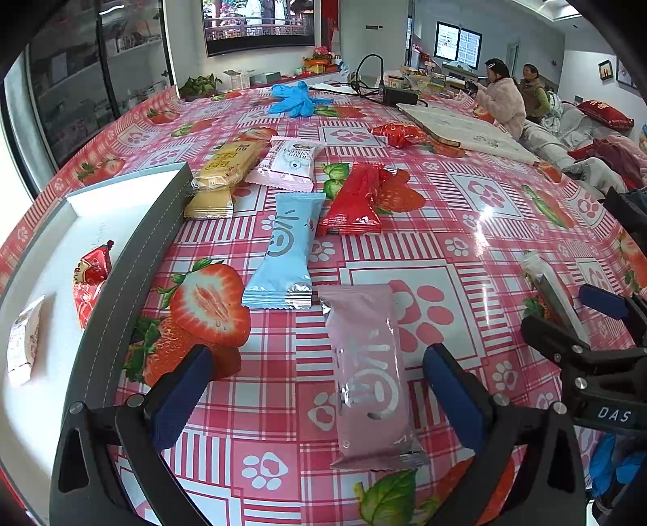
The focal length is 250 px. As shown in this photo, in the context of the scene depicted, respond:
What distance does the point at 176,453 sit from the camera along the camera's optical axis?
0.08 metres

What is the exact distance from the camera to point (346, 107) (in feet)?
1.18

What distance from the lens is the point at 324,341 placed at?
0.380 ft

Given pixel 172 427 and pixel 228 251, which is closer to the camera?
pixel 172 427

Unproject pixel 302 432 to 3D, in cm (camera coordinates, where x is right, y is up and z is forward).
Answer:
(-0.6, -6.5, 9.0)

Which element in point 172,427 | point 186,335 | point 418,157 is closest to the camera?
point 172,427

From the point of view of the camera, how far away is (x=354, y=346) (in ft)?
0.33

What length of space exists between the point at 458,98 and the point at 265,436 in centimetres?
79.3

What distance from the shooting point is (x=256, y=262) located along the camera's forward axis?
0.477 feet

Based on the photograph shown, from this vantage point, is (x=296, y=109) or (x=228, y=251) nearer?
(x=228, y=251)

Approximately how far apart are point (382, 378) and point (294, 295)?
0.190ft

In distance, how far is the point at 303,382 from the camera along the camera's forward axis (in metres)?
0.10

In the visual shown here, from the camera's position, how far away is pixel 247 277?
13.9 centimetres

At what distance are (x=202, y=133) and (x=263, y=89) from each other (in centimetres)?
29.6

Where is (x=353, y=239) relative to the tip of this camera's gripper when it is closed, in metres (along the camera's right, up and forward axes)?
(0.023, 0.059, 0.025)

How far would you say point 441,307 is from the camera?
0.412ft

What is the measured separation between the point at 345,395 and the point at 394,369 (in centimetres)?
2.3

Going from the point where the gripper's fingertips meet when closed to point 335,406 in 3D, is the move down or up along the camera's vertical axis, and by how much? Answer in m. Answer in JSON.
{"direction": "down", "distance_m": 0.021}

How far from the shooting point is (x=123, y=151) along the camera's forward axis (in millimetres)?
288

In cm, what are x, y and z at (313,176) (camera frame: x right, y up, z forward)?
(-0.3, 8.7, 20.4)

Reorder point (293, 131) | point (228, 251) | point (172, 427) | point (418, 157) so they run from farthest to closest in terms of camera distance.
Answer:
1. point (293, 131)
2. point (418, 157)
3. point (228, 251)
4. point (172, 427)

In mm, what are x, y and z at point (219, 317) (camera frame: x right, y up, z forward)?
(-51, -22, 123)

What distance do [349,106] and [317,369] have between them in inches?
17.27

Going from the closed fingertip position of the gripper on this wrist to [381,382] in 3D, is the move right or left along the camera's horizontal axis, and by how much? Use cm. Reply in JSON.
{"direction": "right", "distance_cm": 2.5}

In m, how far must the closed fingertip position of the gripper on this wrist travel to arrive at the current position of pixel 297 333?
0.02

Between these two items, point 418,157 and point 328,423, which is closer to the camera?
point 328,423

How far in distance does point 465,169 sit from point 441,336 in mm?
220
